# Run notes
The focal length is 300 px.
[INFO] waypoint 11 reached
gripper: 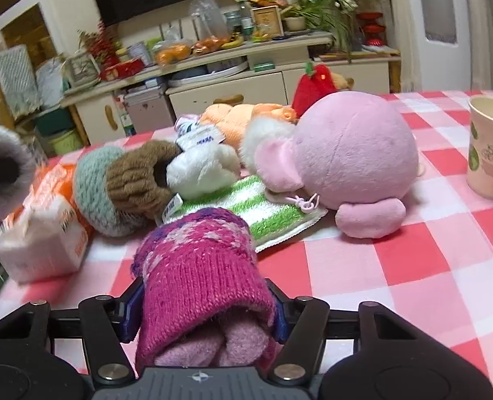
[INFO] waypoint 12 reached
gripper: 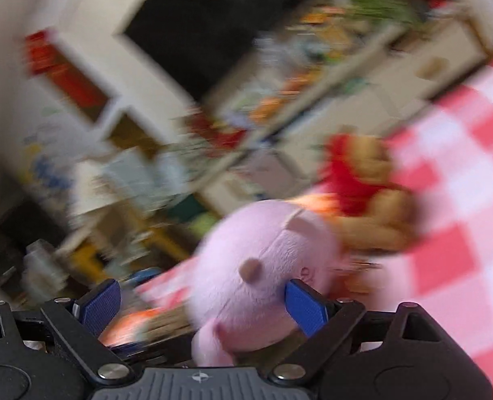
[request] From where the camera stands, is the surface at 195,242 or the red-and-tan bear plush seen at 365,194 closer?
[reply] The red-and-tan bear plush seen at 365,194
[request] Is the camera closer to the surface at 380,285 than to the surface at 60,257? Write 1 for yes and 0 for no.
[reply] 1
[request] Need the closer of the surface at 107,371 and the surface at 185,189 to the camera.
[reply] The surface at 107,371
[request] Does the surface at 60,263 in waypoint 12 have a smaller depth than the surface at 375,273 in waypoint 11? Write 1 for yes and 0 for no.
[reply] 0
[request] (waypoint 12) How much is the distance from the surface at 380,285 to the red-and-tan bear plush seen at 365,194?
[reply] About 7.8 cm
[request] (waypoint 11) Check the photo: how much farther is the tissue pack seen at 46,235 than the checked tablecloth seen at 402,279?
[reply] About 4.7 cm
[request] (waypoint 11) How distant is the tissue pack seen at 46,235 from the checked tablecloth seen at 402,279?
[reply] About 30.8 cm
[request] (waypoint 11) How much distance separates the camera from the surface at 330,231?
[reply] About 24.5 cm
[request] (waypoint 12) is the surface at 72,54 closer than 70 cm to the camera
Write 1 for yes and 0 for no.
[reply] 0
